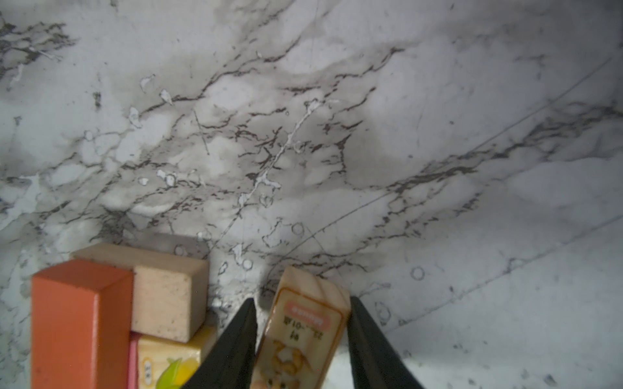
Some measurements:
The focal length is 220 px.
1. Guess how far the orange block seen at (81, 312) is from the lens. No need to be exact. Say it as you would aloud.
Three inches.
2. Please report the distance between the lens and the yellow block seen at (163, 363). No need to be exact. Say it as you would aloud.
Four inches.
